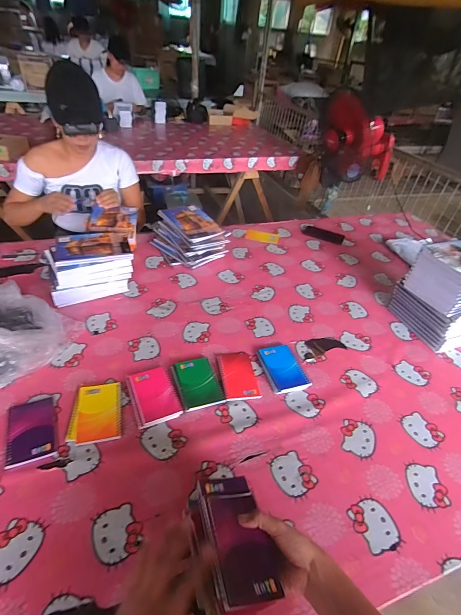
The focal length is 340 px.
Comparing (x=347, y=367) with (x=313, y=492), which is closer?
(x=313, y=492)

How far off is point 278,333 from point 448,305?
1.472ft

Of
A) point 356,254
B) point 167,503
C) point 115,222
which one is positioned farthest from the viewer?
point 356,254

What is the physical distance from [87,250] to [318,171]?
6.246 ft

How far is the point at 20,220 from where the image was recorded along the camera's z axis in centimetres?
123.3

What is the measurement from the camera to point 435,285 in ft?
2.90

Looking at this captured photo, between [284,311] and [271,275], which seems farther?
[271,275]

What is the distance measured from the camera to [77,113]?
48.03 inches

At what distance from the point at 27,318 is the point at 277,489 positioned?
26.42 inches

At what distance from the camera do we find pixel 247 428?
0.70m

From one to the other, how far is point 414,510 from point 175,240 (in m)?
0.97

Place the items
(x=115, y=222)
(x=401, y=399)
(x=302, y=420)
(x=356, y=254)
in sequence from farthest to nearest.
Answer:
(x=356, y=254)
(x=115, y=222)
(x=401, y=399)
(x=302, y=420)

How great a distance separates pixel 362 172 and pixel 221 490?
2067 mm

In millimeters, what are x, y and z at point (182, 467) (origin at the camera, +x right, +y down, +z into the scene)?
(-90, 300, 631)

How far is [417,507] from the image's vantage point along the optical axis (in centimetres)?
62.2

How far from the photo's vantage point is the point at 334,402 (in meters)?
0.78

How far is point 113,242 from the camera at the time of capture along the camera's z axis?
1004 mm

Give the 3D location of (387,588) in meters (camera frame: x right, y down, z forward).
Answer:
(0.244, 0.438, 0.523)

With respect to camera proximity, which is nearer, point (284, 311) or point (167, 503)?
point (167, 503)

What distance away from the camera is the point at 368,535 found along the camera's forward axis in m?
0.57

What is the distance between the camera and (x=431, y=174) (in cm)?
166.9

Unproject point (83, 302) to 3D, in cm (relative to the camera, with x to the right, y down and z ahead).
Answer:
(-42.3, -1.4, 96.7)

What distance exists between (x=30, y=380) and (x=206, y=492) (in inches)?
19.26
